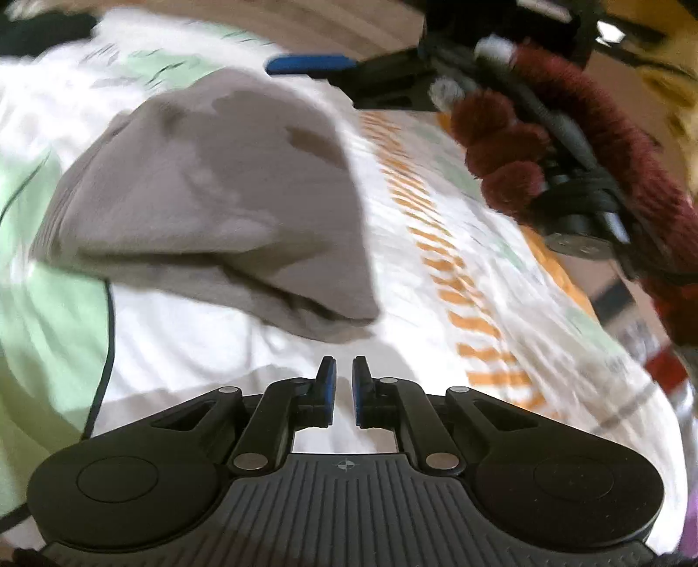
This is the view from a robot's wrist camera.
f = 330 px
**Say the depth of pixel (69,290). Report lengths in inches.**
4.8 inches, roughly.

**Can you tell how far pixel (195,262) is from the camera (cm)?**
Somewhere near 17.0 centimetres.

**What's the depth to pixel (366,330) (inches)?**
It's roughly 8.8 inches from the lens.

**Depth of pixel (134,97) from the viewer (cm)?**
About 26.5 centimetres.

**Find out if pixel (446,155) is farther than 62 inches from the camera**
no

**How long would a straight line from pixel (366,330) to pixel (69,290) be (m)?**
About 0.188 metres.

